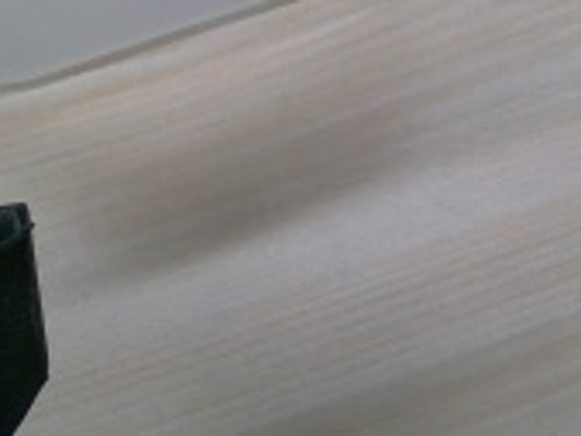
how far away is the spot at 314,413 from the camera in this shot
About 15.1 cm.
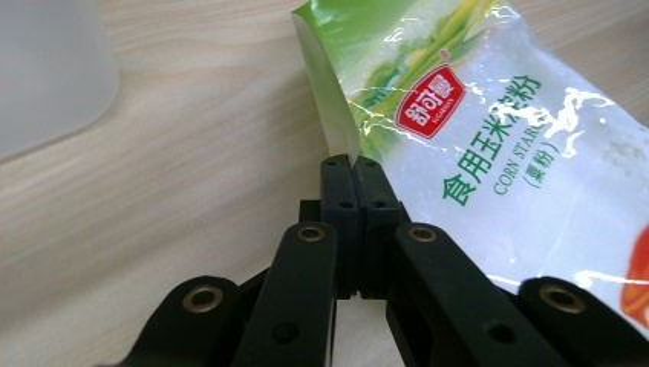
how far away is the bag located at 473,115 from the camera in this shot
About 13.6 cm.
